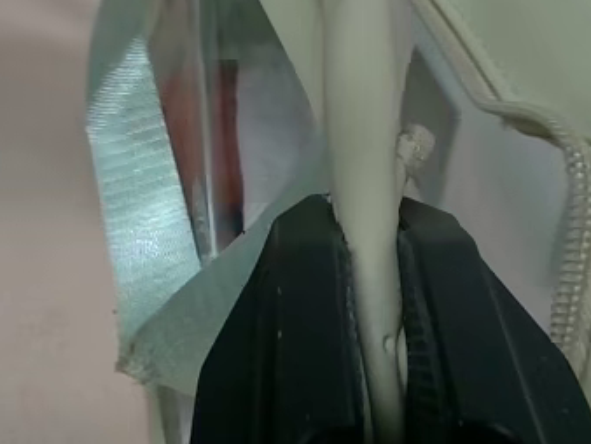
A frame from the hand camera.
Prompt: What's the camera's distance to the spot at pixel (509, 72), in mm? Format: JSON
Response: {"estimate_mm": 107}

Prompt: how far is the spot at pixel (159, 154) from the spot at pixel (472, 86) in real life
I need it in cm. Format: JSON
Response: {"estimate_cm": 9.8}

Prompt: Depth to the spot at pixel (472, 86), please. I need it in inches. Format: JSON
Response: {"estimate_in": 4.2}

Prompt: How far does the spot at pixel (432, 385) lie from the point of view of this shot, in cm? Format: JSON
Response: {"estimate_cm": 6.4}

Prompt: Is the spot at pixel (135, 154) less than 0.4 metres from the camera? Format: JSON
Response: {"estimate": true}

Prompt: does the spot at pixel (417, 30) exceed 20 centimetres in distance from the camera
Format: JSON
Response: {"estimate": false}

